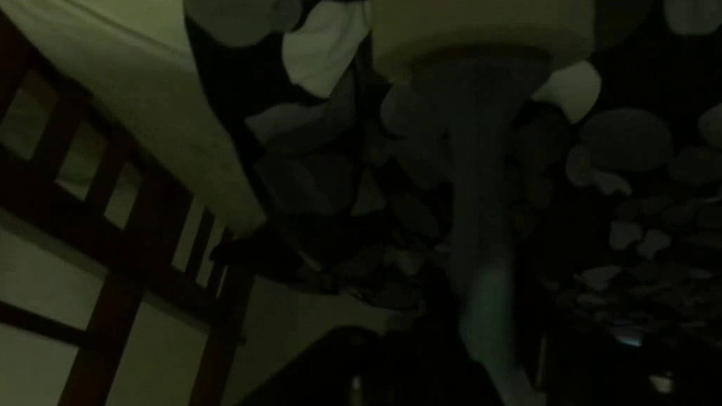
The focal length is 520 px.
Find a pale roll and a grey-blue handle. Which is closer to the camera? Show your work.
Pale roll: pixel (484, 26), depth ~ 12.7 cm
Grey-blue handle: pixel (484, 180), depth ~ 14.7 cm
Comparison: 12.7 < 14.7
Answer: pale roll
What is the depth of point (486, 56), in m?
0.138
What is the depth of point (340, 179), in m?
0.508
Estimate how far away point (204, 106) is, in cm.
55.2
